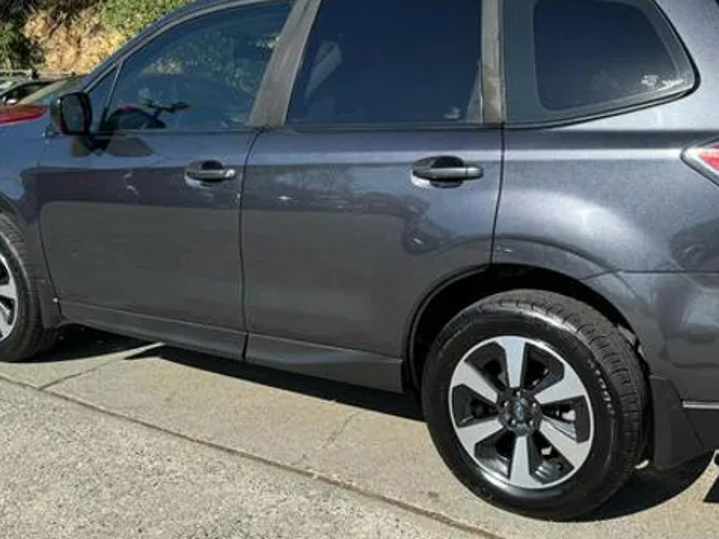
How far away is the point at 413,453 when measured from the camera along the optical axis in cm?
376

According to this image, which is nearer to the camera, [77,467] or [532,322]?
[532,322]

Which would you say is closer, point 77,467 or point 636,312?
point 636,312

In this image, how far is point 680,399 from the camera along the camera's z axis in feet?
9.41

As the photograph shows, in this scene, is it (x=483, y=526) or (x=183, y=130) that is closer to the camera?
(x=483, y=526)

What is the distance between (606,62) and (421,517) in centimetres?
167

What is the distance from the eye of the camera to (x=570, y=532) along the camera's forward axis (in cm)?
312

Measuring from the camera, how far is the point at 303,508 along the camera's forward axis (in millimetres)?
3338

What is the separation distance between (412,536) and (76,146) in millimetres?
2373

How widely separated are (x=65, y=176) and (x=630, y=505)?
282cm

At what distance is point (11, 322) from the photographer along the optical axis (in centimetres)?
475

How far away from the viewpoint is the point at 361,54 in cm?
357

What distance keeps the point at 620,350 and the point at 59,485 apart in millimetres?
2105

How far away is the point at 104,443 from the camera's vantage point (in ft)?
12.9

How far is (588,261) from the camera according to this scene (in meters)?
2.90

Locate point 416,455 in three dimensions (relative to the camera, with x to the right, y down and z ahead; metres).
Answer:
(0.23, 0.75, 3.74)

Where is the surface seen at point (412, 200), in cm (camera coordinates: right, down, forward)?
(18, -24, 323)

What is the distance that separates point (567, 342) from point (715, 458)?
111 cm

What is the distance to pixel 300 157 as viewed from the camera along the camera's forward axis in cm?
353

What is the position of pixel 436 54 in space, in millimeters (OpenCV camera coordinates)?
(279, -780, 3373)

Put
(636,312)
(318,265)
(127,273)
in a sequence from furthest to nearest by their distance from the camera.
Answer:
1. (127,273)
2. (318,265)
3. (636,312)

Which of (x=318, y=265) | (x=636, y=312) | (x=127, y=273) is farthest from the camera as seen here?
(x=127, y=273)

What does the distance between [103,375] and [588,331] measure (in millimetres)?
2686
